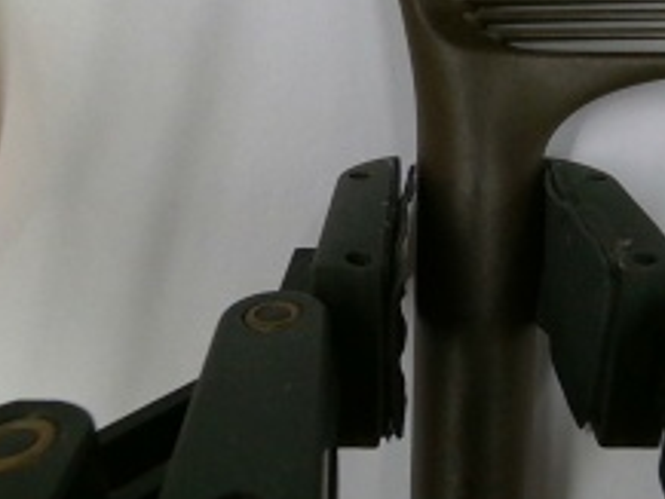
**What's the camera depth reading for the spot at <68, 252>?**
Roughly 13.0 centimetres.

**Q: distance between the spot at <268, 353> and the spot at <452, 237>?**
Roughly 3.5 centimetres.

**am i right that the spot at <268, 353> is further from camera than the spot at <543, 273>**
No.

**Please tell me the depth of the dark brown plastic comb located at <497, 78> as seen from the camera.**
Roughly 8.5 centimetres.

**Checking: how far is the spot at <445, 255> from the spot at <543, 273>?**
Roughly 1.4 centimetres.

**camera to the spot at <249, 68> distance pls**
Roughly 11.4 centimetres.

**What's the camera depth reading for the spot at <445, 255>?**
Roughly 9.1 centimetres.

